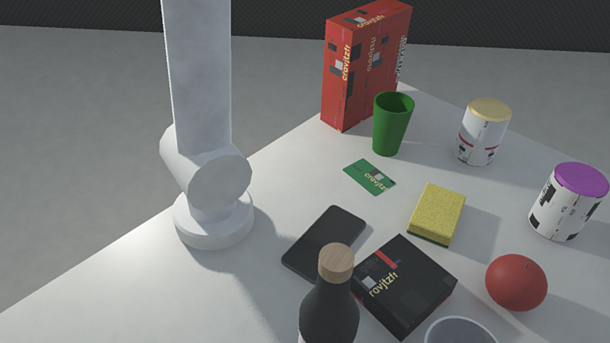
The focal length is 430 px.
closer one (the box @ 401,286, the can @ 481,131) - The box
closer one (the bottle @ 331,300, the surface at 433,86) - The bottle @ 331,300
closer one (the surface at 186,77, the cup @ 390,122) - The surface at 186,77
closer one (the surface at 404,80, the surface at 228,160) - The surface at 228,160
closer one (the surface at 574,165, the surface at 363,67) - The surface at 574,165
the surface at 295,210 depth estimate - 70.4 centimeters
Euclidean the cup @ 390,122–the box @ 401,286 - 30.1 centimeters
